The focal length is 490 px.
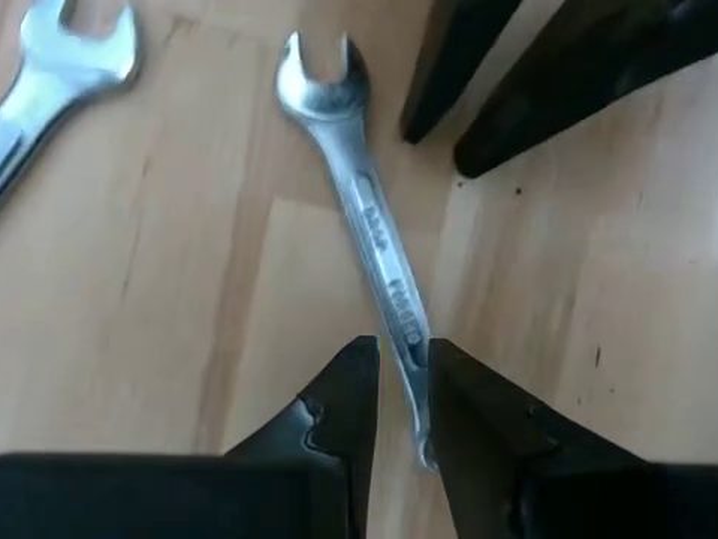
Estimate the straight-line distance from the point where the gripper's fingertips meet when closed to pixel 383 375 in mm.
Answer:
14

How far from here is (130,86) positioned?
106 mm

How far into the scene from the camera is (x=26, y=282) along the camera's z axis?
99mm

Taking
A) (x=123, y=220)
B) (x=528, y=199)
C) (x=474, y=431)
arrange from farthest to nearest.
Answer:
(x=528, y=199)
(x=123, y=220)
(x=474, y=431)

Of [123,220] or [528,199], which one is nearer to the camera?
[123,220]

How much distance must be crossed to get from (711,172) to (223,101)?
14.5 cm

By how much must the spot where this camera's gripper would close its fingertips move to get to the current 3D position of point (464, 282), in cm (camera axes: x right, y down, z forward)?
(1.7, -1.6, 1.8)

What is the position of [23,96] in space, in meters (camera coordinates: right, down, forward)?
(-0.069, -0.036, 0.099)

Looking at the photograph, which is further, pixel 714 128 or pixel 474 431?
pixel 714 128

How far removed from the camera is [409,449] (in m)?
0.122

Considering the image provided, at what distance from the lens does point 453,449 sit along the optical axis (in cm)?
8.6

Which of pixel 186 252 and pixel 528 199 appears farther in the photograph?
pixel 528 199

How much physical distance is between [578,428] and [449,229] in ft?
0.228

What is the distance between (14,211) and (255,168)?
5.1cm

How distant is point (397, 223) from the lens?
0.123 m

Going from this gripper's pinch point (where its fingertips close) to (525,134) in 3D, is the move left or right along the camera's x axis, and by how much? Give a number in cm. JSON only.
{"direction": "right", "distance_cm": 2.8}

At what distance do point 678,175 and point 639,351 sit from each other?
0.178 feet

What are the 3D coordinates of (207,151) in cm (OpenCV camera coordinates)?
(-3.5, -2.7, 11.0)

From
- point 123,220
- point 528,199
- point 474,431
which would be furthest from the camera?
point 528,199

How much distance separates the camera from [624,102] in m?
0.140

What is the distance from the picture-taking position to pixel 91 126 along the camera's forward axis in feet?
0.341

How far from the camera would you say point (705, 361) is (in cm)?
14.9

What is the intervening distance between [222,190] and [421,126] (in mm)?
50

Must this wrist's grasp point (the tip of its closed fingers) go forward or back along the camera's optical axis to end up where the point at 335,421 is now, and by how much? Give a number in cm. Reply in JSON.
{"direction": "back", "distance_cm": 4.3}

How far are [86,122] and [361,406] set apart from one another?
8.5 cm

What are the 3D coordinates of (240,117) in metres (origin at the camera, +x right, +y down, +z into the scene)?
(-0.028, -0.035, 0.112)

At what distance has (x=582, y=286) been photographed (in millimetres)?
137
